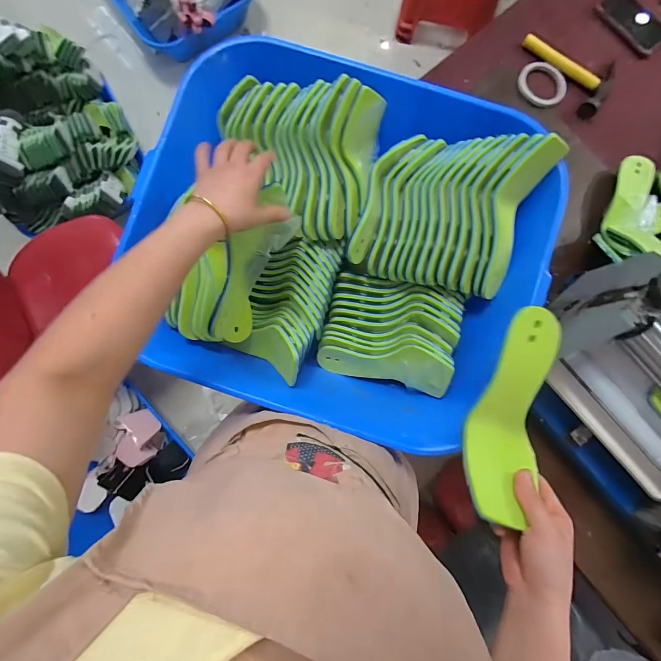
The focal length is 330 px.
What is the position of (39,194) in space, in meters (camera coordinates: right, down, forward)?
(-0.890, -0.416, 1.019)

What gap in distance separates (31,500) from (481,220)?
548mm

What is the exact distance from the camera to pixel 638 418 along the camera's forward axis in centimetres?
48.4

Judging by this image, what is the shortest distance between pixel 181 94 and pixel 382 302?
1.443 ft

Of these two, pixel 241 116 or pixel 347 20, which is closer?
pixel 241 116

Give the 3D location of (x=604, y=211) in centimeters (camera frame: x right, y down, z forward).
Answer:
(52.2, -22.6, 63.5)

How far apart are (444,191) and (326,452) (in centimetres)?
41.2

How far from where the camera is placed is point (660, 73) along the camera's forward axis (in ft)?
2.175

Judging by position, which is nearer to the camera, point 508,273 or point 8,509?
point 8,509

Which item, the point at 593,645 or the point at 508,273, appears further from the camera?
the point at 593,645

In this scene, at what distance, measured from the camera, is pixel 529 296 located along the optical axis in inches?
18.75

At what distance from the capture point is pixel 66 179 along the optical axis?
1.050 m

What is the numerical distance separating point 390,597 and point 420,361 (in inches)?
14.94

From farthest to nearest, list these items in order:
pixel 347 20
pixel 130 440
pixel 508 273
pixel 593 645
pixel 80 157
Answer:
1. pixel 347 20
2. pixel 130 440
3. pixel 80 157
4. pixel 593 645
5. pixel 508 273

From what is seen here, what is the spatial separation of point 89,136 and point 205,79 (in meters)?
0.825

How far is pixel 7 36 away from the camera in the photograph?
0.925 m

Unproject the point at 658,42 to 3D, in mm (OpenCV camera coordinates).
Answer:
(663, -581, 673)

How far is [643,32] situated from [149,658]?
115.7cm

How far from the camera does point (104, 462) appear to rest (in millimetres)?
1174

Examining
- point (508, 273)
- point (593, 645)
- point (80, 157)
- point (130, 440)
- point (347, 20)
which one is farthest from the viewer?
point (347, 20)

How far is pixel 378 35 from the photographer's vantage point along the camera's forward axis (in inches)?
54.87

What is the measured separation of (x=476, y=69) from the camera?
67.3 cm

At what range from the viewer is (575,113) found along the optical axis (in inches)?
25.83
